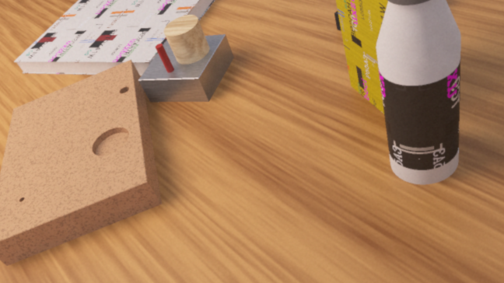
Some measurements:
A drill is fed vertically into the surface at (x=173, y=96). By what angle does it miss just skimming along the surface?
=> 0 degrees.
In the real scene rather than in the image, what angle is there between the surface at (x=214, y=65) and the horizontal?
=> 90 degrees.
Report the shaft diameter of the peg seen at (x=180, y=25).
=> 3.6 centimeters.
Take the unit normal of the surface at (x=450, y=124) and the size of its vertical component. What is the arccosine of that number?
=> 90 degrees.
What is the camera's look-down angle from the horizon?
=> 41 degrees.
